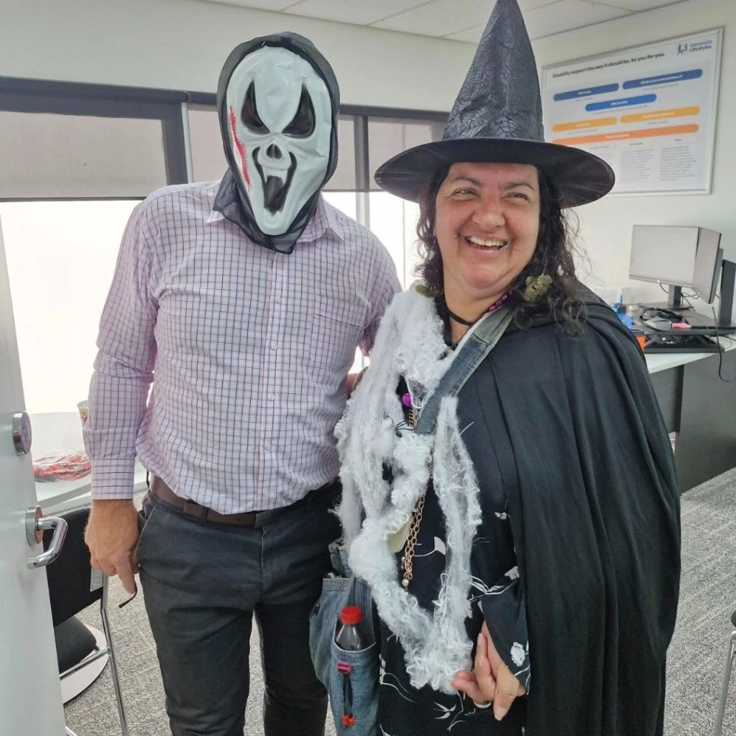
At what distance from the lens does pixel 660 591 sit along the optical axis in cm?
100

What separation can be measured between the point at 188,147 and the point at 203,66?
42cm

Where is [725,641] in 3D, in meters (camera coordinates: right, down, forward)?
(1.16, 0.88, 2.15)

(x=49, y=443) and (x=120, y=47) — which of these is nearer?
(x=49, y=443)

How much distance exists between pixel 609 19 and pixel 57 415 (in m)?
3.76

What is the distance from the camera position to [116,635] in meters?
2.28

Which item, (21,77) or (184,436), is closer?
(184,436)

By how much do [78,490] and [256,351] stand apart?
904 mm

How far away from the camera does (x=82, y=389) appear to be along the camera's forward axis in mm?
3996

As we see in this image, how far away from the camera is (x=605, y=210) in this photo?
14.1 ft

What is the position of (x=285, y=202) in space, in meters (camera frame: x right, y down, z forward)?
(-0.15, -0.29, 1.17)

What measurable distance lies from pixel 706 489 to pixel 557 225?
2.71 meters

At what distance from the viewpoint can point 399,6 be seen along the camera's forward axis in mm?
3525

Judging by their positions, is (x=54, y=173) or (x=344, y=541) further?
(x=54, y=173)

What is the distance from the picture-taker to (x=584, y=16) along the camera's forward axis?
386 cm

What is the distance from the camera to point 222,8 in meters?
3.45

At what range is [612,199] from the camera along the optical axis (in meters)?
4.26

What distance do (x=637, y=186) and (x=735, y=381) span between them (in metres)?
1.39

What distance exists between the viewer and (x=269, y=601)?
3.99 feet

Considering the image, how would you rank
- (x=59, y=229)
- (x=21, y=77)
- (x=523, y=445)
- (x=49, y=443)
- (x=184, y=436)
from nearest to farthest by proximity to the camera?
(x=523, y=445) < (x=184, y=436) < (x=49, y=443) < (x=21, y=77) < (x=59, y=229)

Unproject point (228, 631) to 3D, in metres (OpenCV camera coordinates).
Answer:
(-0.25, 0.48, 1.21)

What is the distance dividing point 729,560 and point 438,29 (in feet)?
11.0

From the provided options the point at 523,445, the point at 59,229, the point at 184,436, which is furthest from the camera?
the point at 59,229
